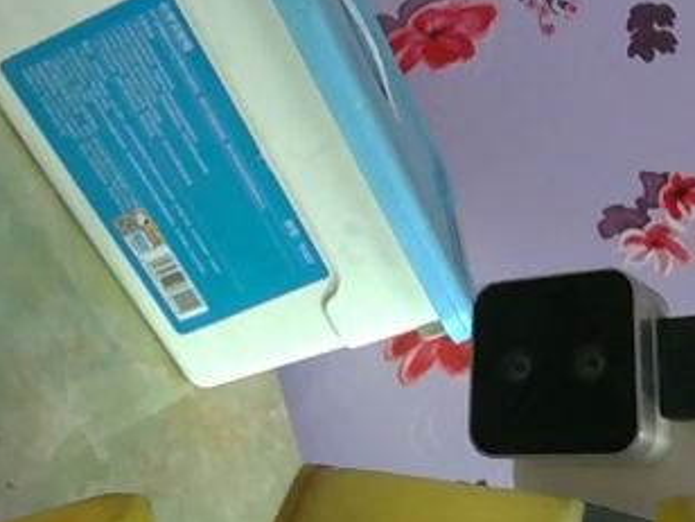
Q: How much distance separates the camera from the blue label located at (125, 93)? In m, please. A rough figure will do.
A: 0.46
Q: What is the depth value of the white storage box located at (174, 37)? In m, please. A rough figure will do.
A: 0.44
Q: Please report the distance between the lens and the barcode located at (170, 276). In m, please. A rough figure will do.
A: 0.50
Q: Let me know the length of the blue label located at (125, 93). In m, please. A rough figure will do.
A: 0.18
